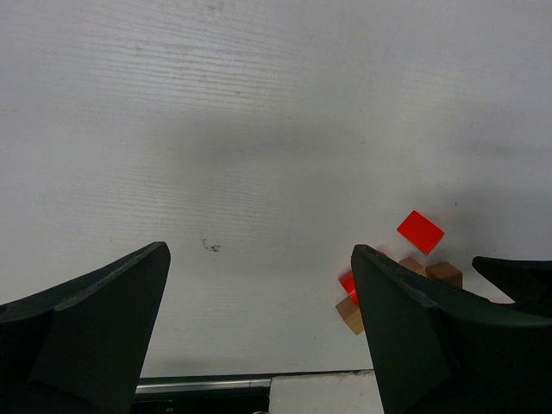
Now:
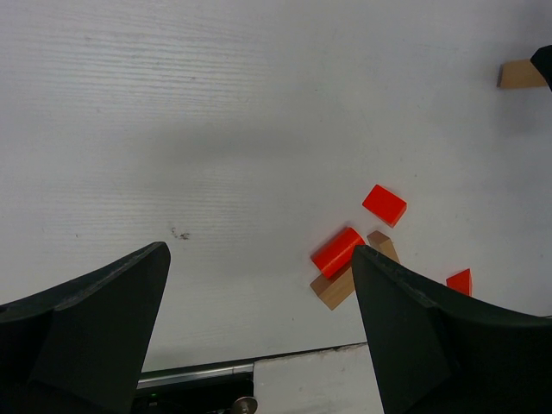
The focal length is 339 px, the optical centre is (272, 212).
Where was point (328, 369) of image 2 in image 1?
[345, 392]
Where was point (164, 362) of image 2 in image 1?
[181, 369]
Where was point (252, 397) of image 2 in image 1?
[266, 412]
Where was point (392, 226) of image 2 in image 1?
[425, 254]
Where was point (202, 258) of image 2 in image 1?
[230, 271]
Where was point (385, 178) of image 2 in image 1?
[424, 205]
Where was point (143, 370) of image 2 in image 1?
[158, 374]
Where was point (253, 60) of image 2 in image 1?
[299, 78]
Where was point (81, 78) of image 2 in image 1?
[129, 87]
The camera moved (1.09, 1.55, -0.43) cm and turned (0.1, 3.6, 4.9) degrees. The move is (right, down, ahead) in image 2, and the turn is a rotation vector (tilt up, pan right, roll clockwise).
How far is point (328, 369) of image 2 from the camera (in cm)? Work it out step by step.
In image 1: (345, 392)
Lens distortion: small
Corrected for the turn = (345, 392) rotated by (-0.1, -3.6, -4.9) degrees = (338, 385)
Shift in y = 385 − 369 = 16 px
Pixels from centre = 385 − 212 = 173 px
Depth = (focal length × move down − pixels from centre × move ahead) ÷ shift = (339 × 1.55 − 173 × (-0.43)) ÷ 16 = (525.45 − (-74.39)) ÷ 16 = 599.84 ÷ 16 = 37.5 cm
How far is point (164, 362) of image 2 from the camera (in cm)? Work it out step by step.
In image 1: (181, 369)
Lens distortion: small
Corrected for the turn = (181, 369) rotated by (-0.1, -3.6, -4.9) degrees = (172, 381)
Shift in y = 381 − 362 = 19 px
Pixels from centre = 381 − 212 = 169 px
Depth = (focal length × move down − pixels from centre × move ahead) ÷ shift = (339 × 1.55 − 169 × (-0.43)) ÷ 19 = (525.45 − (-72.67)) ÷ 19 = 598.12 ÷ 19 = 31.5 cm
